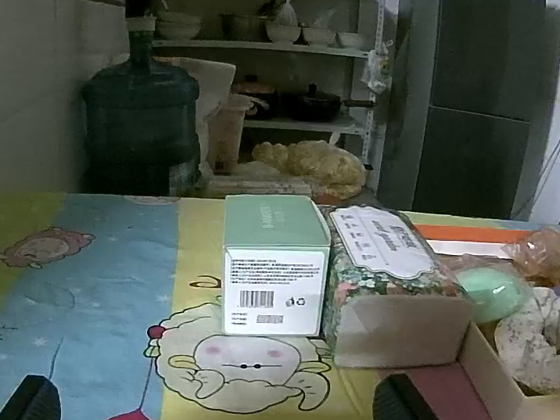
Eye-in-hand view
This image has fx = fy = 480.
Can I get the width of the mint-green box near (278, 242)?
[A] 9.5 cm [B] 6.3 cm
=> B
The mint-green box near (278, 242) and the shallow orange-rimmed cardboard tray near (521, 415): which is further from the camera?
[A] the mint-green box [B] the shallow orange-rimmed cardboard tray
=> A
